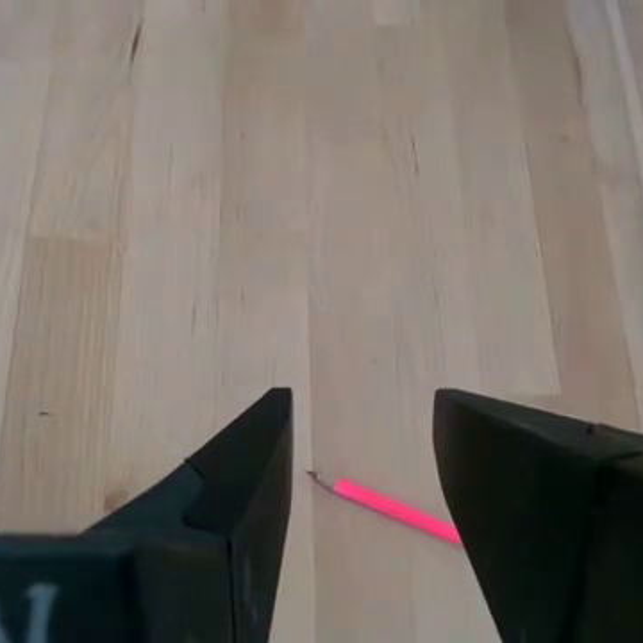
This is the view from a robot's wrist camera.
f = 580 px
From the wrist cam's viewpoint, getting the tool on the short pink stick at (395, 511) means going down.
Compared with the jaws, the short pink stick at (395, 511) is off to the right.
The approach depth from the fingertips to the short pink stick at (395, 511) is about 137 millimeters.
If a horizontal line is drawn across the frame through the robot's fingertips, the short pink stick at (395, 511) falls below it.
